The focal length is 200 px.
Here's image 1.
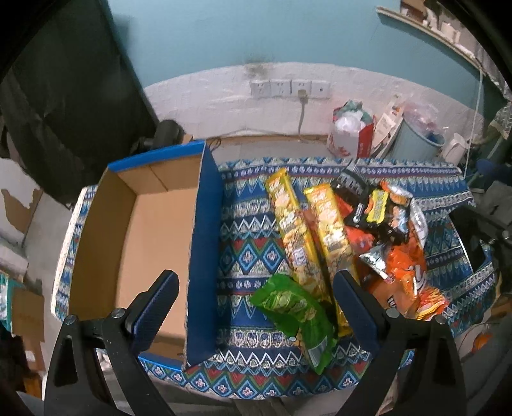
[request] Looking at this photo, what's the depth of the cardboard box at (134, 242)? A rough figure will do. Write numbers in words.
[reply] Three hundred thirty-eight millimetres.
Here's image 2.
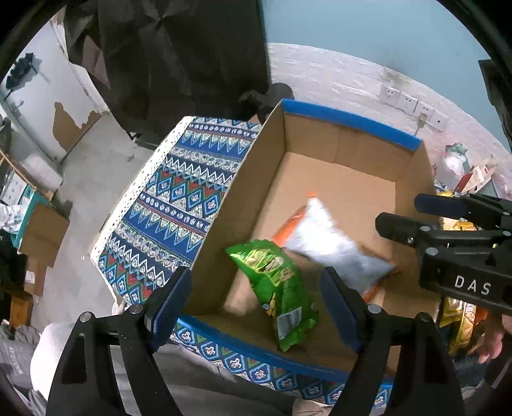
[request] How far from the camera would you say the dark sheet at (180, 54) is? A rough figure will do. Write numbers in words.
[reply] Three hundred forty millimetres.
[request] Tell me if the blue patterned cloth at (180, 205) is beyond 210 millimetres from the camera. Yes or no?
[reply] Yes.
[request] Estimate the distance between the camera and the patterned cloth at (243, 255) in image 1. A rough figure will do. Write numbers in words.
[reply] Two hundred ninety millimetres.
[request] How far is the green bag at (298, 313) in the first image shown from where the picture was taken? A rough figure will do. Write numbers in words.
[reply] Two hundred millimetres.
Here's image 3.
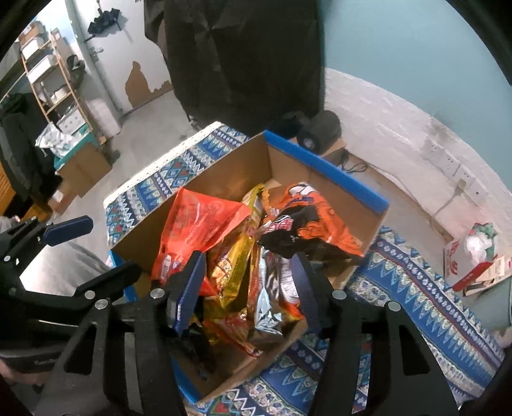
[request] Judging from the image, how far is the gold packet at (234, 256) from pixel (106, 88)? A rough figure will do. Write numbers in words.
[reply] Two thousand four hundred seventy-seven millimetres.
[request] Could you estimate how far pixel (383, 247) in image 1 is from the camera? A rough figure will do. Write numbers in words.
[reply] Two hundred twenty-nine millimetres.
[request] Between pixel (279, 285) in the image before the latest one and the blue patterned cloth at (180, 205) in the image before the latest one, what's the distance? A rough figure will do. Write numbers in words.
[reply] Two hundred twenty-eight millimetres.
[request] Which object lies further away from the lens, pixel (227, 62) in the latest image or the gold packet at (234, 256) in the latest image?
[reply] Pixel (227, 62) in the latest image.
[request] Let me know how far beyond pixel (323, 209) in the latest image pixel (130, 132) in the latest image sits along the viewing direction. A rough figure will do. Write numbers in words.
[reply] One thousand three hundred forty-three millimetres.
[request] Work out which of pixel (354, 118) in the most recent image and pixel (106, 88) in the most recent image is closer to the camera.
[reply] Pixel (354, 118) in the most recent image.
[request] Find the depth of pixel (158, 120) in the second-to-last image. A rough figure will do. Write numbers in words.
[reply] Five hundred seventy-four millimetres.
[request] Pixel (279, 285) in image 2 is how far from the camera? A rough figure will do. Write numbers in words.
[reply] One hundred ninety-two millimetres.
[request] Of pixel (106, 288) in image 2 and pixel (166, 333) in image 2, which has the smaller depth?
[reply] Pixel (166, 333) in image 2.
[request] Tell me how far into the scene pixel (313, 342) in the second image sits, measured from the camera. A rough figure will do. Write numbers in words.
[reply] Two hundred five millimetres.
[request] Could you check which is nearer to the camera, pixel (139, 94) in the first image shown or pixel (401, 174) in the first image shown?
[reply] Pixel (401, 174) in the first image shown.
